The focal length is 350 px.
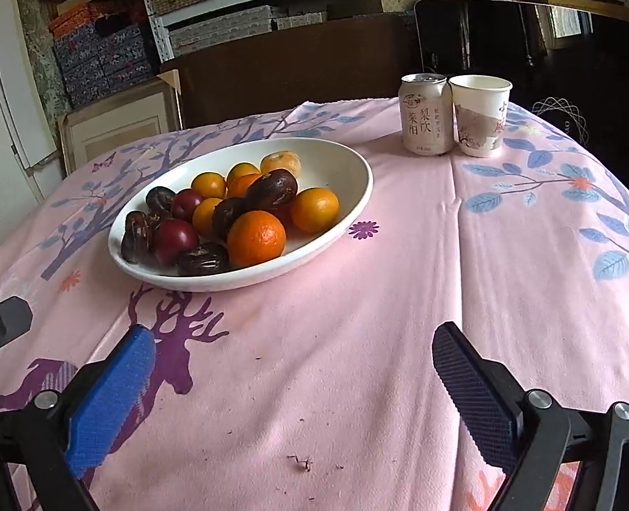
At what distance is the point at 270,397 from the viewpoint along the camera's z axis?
18.7 cm

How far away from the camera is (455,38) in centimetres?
85.1

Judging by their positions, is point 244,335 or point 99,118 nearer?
point 244,335

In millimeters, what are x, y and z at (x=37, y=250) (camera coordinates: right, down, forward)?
(-380, 1, 368)

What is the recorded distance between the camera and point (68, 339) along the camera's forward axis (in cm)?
23.9

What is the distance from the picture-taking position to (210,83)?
1.107 meters

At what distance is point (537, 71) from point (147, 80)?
1387mm

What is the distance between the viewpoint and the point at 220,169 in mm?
405

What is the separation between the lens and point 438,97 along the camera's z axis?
1.111ft

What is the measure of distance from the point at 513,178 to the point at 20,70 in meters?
1.728

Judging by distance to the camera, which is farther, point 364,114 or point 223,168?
point 364,114

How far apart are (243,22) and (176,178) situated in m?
0.969

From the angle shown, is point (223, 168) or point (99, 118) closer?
point (223, 168)

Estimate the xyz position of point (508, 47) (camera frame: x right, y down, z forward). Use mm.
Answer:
(629, -641, 831)

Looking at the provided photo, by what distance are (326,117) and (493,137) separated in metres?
0.281

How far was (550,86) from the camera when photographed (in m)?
0.874

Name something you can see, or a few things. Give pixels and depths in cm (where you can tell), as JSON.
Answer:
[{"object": "paper cup", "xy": [479, 114], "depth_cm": 32.2}, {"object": "white oval plate", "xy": [348, 206]}, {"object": "drink can", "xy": [425, 113], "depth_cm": 35.0}]

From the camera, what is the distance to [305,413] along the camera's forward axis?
0.578 feet
